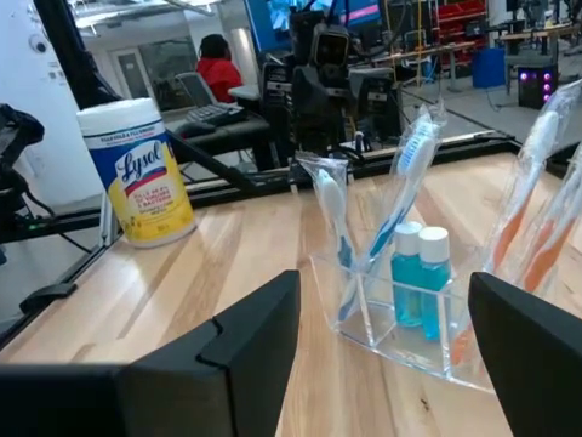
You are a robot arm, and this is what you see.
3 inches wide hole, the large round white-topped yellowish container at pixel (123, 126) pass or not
No
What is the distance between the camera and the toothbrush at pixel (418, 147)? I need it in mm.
I'd estimate 273 millimetres.
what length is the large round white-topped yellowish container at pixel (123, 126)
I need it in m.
I'd guess 0.212 metres.
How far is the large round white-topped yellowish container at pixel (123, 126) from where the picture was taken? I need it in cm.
Looks like 53.9 centimetres.
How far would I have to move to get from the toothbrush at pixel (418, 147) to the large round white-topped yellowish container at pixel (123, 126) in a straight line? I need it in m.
Around 0.453 metres, point to point.
